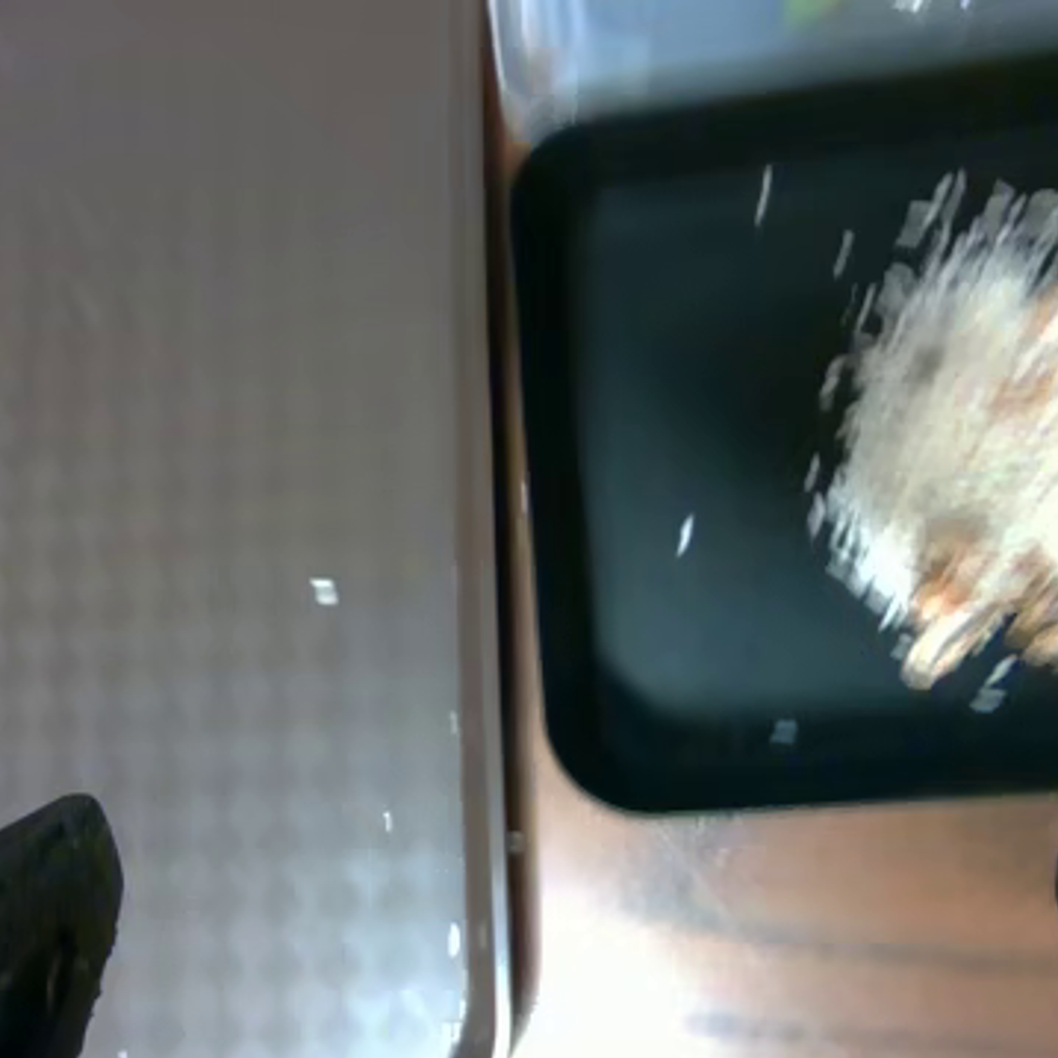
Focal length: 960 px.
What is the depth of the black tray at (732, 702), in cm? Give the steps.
Real span ≈ 19.8 cm
Opposite edges: (1012, 60), (1056, 784)
Apparent span = √((1056 − 1012)² + (784 − 60)²) = 725 px
Depth = focal length × real span / apparent span = 960 × 19.8 / 725 = 26.2 cm
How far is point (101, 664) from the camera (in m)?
0.29
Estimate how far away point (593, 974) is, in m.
0.26
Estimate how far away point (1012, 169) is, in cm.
27.1
